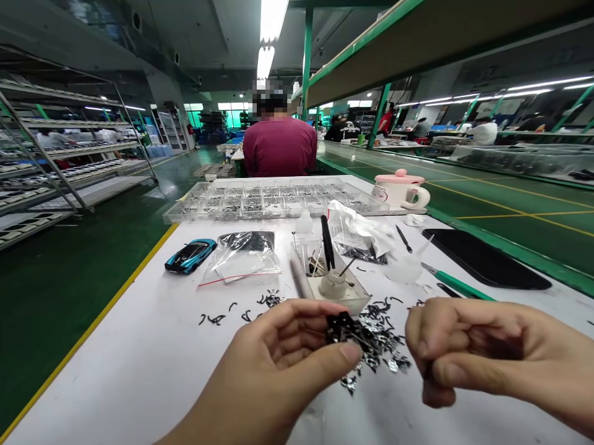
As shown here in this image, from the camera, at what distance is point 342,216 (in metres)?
0.351

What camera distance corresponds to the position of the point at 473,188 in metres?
0.814

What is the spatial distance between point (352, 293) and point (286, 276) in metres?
0.094

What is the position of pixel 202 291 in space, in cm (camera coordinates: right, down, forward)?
(-12.8, 12.4, 24.9)

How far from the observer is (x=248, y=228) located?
41.3 cm

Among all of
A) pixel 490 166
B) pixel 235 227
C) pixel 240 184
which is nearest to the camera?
pixel 235 227

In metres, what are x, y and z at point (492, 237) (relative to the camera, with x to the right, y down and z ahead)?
(0.381, 0.039, 0.454)

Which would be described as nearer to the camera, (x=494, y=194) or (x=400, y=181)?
(x=400, y=181)

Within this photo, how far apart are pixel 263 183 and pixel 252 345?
0.629 m

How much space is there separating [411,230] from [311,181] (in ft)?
1.240

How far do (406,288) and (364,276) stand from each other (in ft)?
0.177

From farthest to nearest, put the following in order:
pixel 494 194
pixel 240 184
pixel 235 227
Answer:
pixel 494 194 → pixel 240 184 → pixel 235 227

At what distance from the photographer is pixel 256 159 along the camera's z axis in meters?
1.085

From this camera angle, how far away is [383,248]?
34.9cm

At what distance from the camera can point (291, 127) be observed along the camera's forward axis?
102.9 centimetres

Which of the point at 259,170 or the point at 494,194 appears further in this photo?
the point at 259,170

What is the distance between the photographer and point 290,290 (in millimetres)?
267

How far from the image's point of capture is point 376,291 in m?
0.284

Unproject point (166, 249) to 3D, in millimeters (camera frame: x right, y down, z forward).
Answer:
(-237, 64, 323)

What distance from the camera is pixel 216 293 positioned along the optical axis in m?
0.249

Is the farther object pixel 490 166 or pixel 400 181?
pixel 490 166

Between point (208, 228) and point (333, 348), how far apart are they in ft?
1.187

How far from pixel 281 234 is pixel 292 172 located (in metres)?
0.853
